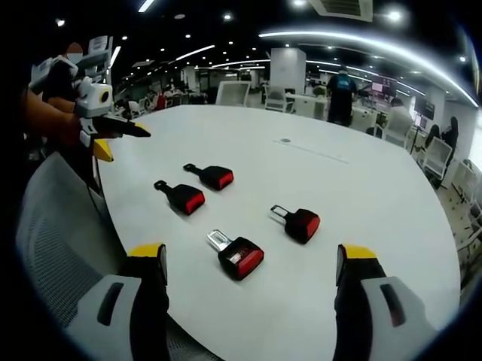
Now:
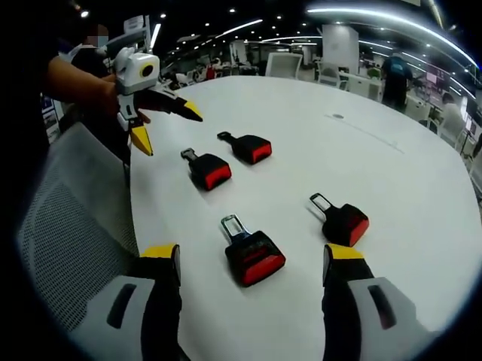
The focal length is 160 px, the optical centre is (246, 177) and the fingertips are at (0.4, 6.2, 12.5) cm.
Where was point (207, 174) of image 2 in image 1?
[187, 201]
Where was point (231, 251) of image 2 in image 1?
[223, 255]
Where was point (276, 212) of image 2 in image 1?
[246, 223]
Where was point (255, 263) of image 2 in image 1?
[244, 259]
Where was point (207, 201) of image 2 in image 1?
[189, 223]
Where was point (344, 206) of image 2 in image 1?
[298, 211]
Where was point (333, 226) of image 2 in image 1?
[292, 225]
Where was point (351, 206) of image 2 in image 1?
[303, 210]
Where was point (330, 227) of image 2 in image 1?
[290, 226]
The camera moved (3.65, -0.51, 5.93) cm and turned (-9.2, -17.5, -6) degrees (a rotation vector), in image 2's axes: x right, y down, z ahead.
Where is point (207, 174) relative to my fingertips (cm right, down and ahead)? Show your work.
Same point in image 1: (187, 201)
Lens distortion: too large to triangulate
Depth: about 23.2 cm
Right of the camera: about -5.8 cm
Down from the camera: about -0.5 cm
Offset = (right, down, depth) - fingertips = (-5.8, -0.5, 23.2) - (0.4, 6.2, 12.5) = (-6.2, -6.7, 10.7) cm
Between the fingers? no
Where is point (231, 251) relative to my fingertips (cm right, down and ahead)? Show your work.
Same point in image 1: (223, 255)
Lens distortion: too large to triangulate
Depth: about 14.6 cm
Right of the camera: about -1.5 cm
Down from the camera: about 7.4 cm
Offset = (right, down, depth) - fingertips = (-1.5, 7.4, 14.6) - (0.4, 6.2, 12.5) = (-1.9, 1.2, 2.1) cm
Between the fingers? no
